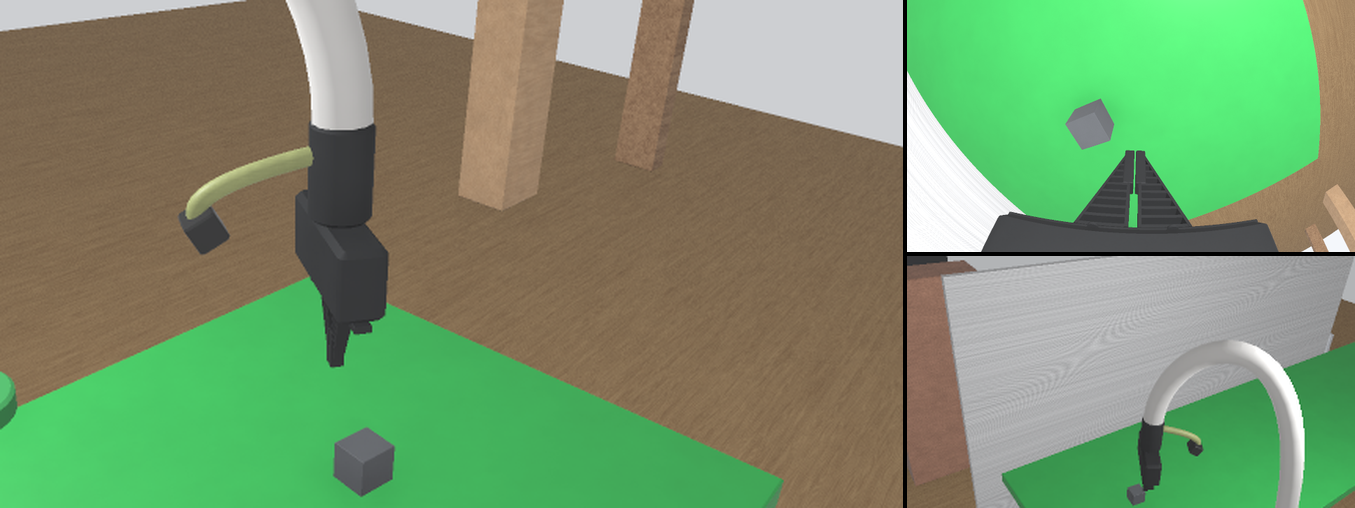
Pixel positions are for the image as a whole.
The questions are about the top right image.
sensor-to-pixel x=1027, y=213 distance:
336 mm
depth at the cube near x=1090, y=124:
187 mm
pixel x=1234, y=115 camera distance:
210 mm
measured depth of pixel x=996, y=23:
167 mm
distance from camera to pixel x=1143, y=72:
193 mm
farther of pixel x=1255, y=169 and pixel x=1115, y=56:
Pixel x=1255, y=169
camera range to pixel x=1269, y=7:
146 mm
